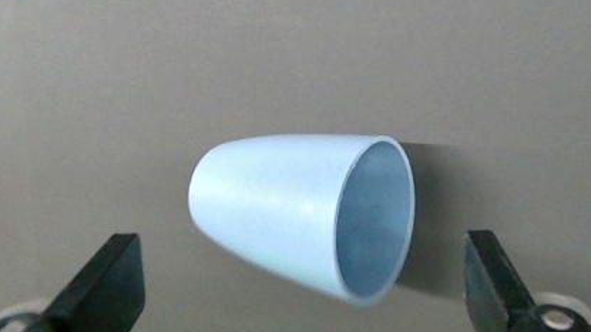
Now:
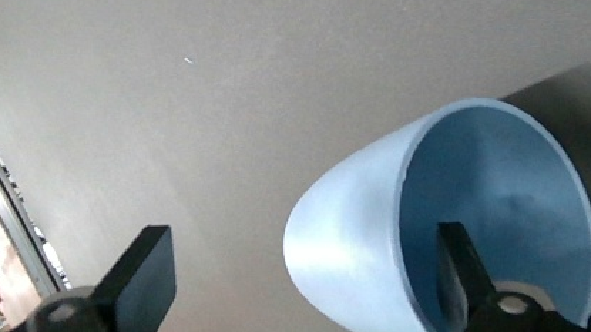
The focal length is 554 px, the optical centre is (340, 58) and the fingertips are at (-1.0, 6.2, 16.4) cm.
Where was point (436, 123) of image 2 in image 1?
[370, 146]
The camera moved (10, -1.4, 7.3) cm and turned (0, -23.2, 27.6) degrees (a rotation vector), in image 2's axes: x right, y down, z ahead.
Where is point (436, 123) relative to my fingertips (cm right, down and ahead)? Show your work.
Same point in image 1: (370, 146)
Lens distortion: small
Without the rotation = (370, 146) rotated by (0, 23.2, -27.6) degrees = (649, 72)
Disparity in x = 649 - 436 = 213 px
Pixels from centre = 649 - 340 = 309 px
Depth = (focal length * move right - pixels from centre * move ahead) / disparity = (554 * 10 - 309 * 7.3) / 213 = (5540 - 2255.7) / 213 = 3284.3 / 213 = 15.4 cm
Right of the camera = (x - centre x) * depth / focal length = (436 - 340) * 15.4 / 554 = 2.7 cm
Down from the camera = (y - centre y) * depth / focal length = (123 - 58) * 15.4 / 554 = 1.8 cm
From the fingertips = (right, down, depth) - fingertips = (2.7, 1.8, 15.4) - (-1.0, 6.2, 16.4) = (3.7, -4.4, -1.0) cm
Between the fingers? no
